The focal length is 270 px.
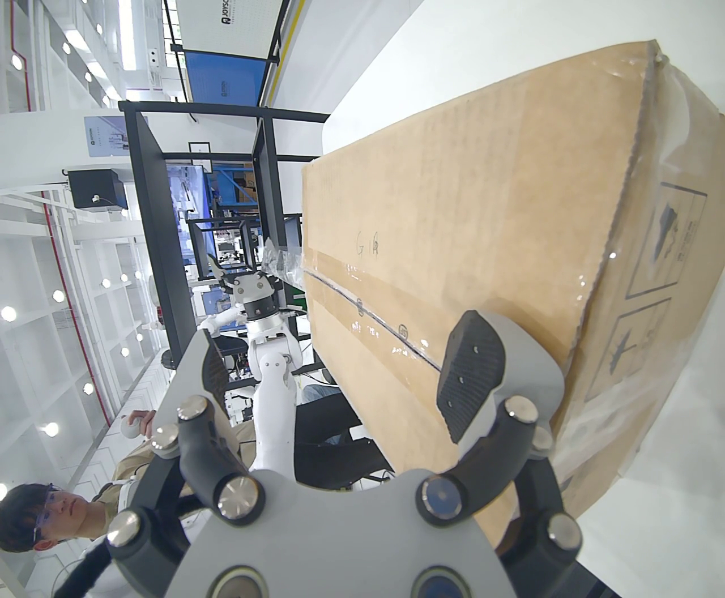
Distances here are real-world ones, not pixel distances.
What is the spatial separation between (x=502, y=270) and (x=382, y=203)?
3.38 inches

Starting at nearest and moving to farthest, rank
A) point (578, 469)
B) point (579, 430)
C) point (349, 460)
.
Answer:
1. point (579, 430)
2. point (578, 469)
3. point (349, 460)

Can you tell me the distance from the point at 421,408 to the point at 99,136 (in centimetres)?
395.1

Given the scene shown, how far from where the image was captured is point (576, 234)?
71 millimetres

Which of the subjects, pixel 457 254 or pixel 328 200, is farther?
pixel 328 200

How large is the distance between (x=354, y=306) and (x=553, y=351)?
0.485 feet

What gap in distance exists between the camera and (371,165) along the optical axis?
0.163m

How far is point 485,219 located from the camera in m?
0.097

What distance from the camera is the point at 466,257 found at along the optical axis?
4.25 inches

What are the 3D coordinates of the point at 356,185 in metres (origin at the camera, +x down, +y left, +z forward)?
(-0.075, -0.002, 0.184)

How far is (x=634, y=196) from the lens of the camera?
0.062 m

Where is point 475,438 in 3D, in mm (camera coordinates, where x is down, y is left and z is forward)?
(39, -34, 74)

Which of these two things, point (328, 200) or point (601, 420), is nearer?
point (601, 420)

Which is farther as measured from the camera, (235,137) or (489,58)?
(235,137)

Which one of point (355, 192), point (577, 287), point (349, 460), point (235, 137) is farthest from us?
point (235, 137)

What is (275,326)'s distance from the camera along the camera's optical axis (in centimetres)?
53.6

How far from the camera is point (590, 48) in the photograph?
17.1 cm

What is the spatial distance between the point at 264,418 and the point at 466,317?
1.713 ft

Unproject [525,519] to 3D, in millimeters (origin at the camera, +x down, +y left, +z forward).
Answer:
(53, -42, 62)

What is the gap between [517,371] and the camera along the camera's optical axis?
7.6 cm

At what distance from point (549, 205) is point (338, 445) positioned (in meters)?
1.017

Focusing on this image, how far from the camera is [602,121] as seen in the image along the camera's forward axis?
6.0 cm

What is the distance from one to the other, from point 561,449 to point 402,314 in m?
0.091
